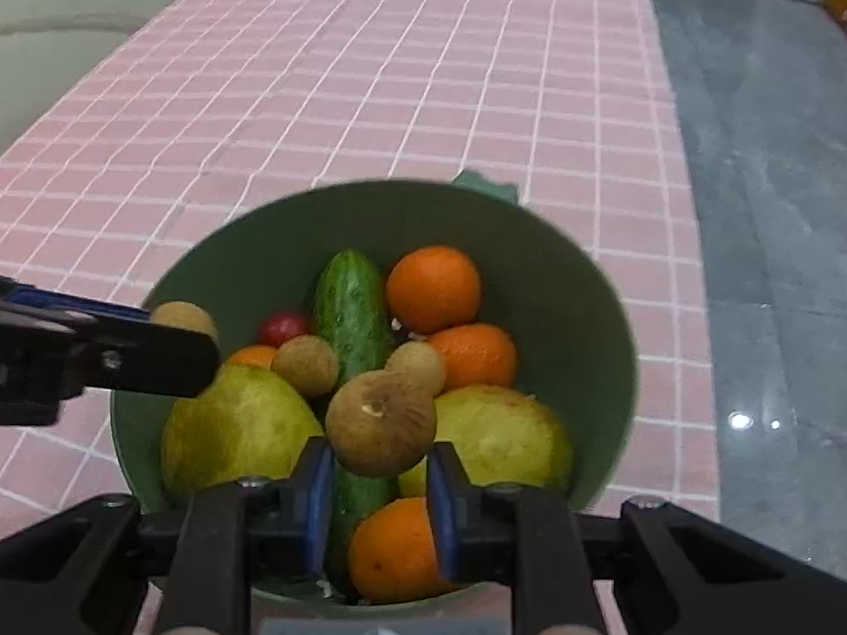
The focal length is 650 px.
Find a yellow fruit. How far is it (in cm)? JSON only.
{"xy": [250, 424], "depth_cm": 21.0}
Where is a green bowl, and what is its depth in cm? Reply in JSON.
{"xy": [563, 315], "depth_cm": 26.6}
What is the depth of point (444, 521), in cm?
10.2
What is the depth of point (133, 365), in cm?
14.8
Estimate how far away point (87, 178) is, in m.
0.48
